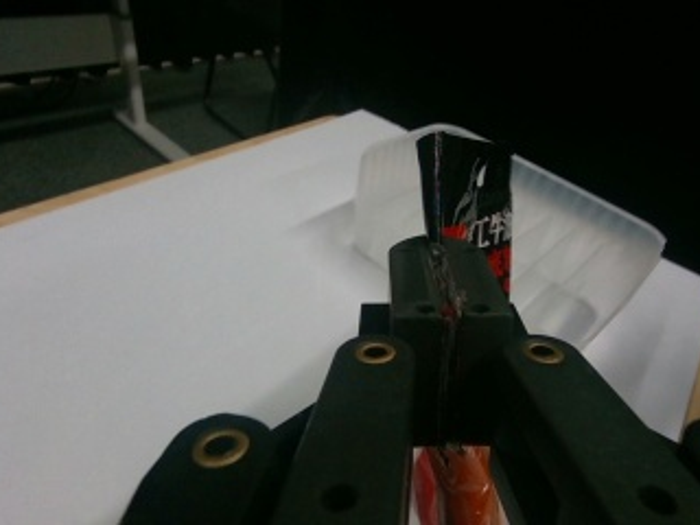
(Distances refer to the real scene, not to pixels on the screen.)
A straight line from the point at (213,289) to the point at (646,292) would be 40.8cm long.
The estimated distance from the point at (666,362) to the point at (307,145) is 44.0cm.
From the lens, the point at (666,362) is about 38.1cm away.
